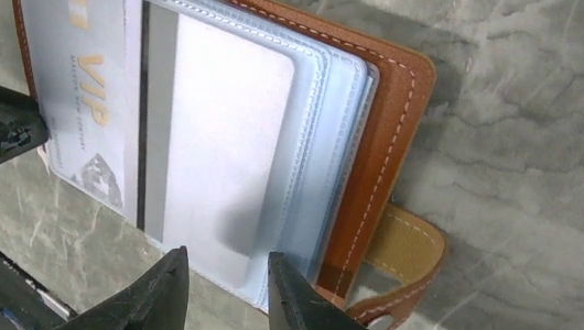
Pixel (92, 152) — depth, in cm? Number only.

17.7

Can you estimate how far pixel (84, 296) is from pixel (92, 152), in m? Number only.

0.131

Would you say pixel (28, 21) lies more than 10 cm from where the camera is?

Yes

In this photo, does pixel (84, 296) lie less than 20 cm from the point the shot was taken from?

No

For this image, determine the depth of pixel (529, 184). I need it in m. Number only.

0.111

